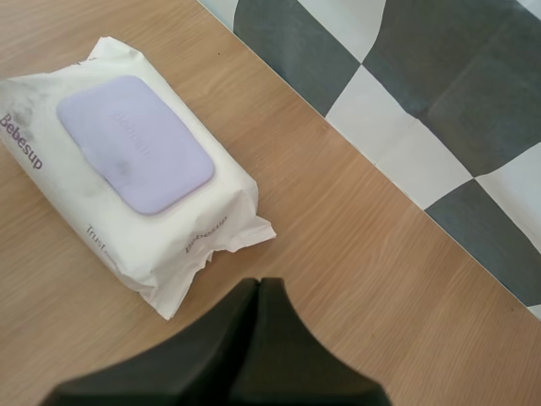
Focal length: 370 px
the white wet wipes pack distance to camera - 0.259m
